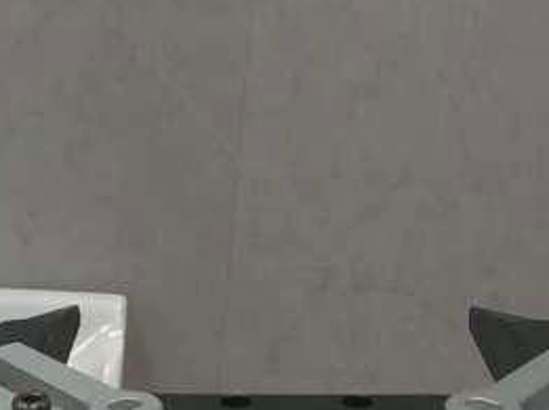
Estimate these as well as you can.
1. is the point at (299, 32) closer than 40 inches to the camera
Answer in JSON.
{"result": true}
2. How far is the point at (165, 352) to the point at (287, 320)? In inches, please. Answer in JSON.
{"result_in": 3.9}
3. Is the point at (165, 352) at less than 10 inches from the camera? Answer in JSON.
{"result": false}
4. How far away does the point at (15, 219) sit from the point where this was shot? In inches, please. Answer in JSON.
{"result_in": 24.2}
